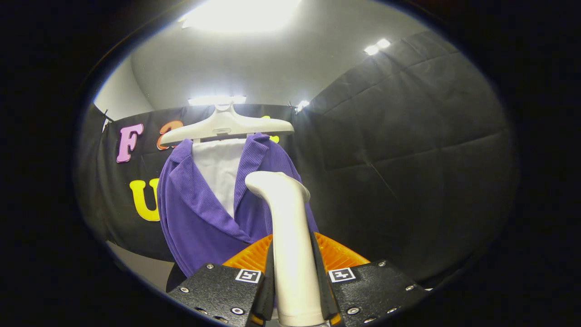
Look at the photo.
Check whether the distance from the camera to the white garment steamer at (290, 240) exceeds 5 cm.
yep
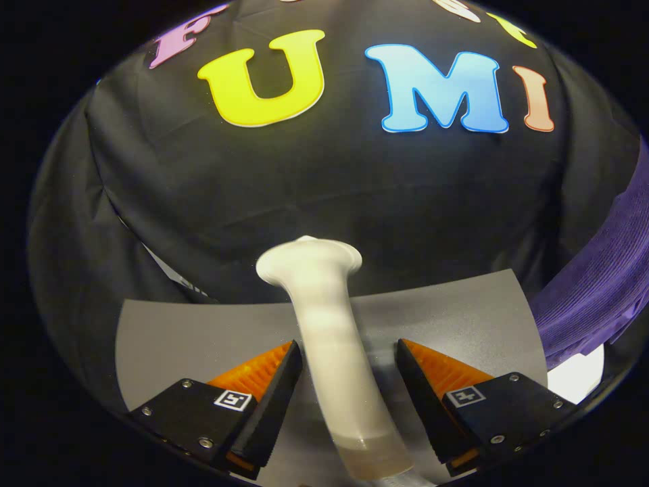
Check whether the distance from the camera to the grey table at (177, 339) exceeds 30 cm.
nope
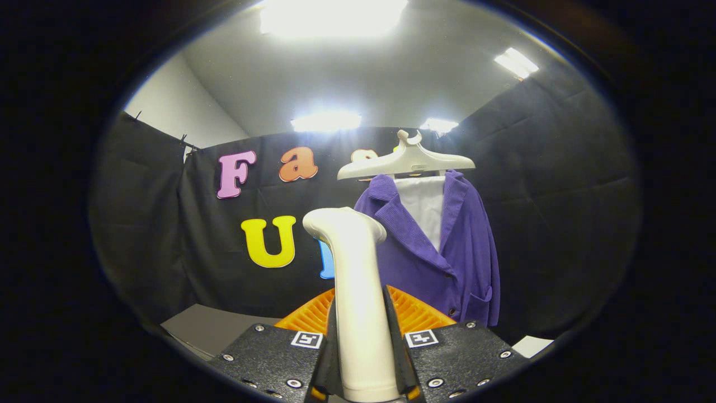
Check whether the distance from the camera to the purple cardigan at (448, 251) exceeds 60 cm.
nope
